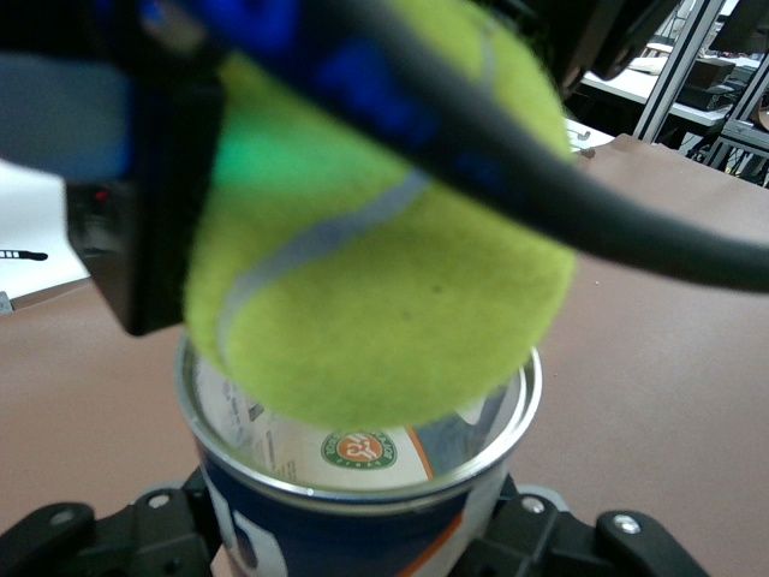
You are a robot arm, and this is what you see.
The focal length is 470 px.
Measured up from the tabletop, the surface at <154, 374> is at 0 mm.
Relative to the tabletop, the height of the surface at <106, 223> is 230 mm.
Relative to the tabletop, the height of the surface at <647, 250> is 241 mm.
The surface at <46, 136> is 244 mm above the tabletop.
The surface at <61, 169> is 240 mm above the tabletop.
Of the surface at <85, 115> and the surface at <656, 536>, the surface at <85, 115> is higher.
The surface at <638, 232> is 243 mm above the tabletop.
